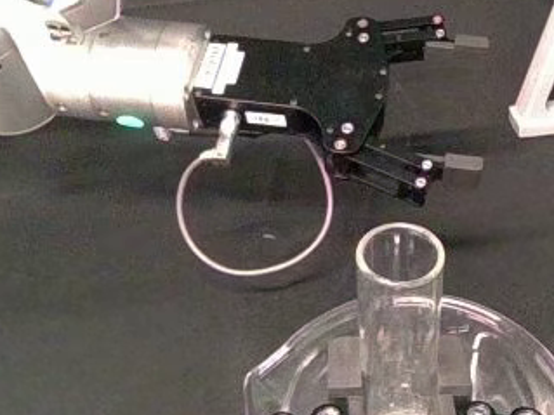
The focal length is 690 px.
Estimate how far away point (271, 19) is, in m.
0.672
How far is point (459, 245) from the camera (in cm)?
41.6
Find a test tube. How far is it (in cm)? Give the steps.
Location: (402, 257)
Edge pixels: (362, 359), (436, 359)
Apparent size = 436 - 362 = 74 px
Physical size ≈ 1.5 cm
Depth = focal length × physical size / apparent size = 690 × 1.5 / 74 = 14.0 cm
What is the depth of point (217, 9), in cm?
70.0
